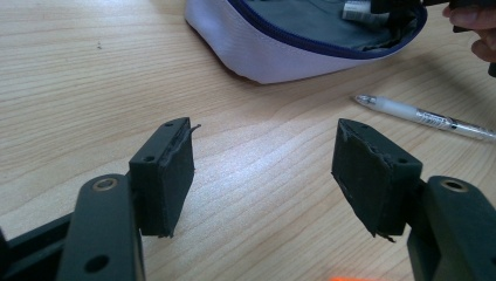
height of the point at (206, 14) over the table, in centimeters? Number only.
2.0
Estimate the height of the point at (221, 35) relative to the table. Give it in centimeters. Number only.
2.0
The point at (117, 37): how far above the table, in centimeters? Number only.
0.0
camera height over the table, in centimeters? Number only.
12.2
